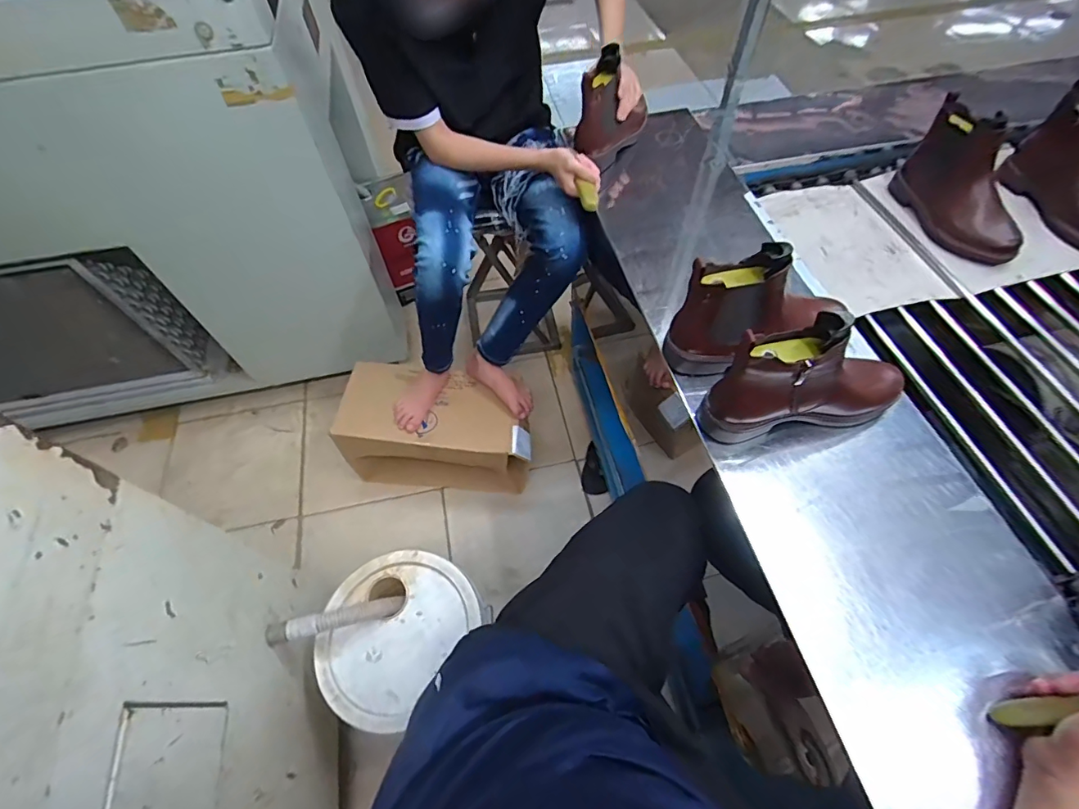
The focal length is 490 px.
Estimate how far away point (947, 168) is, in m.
0.804
